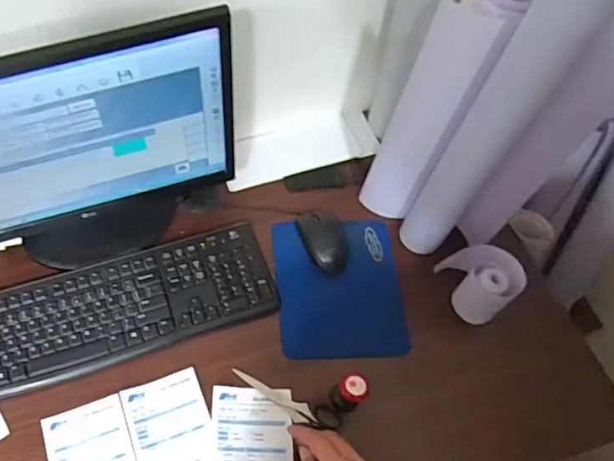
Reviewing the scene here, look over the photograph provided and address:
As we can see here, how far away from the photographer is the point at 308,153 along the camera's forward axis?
2.823 feet

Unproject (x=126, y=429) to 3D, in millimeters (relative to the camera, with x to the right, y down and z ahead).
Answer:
(-234, 258, 620)

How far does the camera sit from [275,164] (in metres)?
0.851

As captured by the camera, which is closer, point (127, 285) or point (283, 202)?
point (127, 285)

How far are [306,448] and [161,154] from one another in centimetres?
40.4

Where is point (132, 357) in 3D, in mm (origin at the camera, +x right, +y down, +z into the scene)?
(-240, 174, 662)

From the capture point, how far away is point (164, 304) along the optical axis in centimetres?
69.9

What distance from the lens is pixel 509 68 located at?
55.2cm

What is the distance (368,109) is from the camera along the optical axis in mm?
923

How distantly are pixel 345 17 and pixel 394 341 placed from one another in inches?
18.53

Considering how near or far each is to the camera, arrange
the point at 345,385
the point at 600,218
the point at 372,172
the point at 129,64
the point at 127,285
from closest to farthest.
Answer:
the point at 129,64
the point at 345,385
the point at 127,285
the point at 372,172
the point at 600,218

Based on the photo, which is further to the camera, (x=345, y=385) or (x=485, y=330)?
(x=485, y=330)

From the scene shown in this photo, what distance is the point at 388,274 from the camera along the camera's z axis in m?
0.785

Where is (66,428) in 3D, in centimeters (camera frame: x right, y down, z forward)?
(-31.4, 25.9, 61.0)

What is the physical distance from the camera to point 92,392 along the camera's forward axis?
0.637m

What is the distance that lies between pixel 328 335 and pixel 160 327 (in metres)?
0.237

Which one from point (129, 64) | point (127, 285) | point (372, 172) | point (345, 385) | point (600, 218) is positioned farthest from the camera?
point (600, 218)

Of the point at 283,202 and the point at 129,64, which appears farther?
the point at 283,202

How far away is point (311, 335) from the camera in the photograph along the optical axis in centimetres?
72.4

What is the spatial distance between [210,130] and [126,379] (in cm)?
35.1

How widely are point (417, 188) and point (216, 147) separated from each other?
11.06 inches

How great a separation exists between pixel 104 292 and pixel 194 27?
38.4cm

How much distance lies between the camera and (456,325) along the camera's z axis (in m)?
0.781
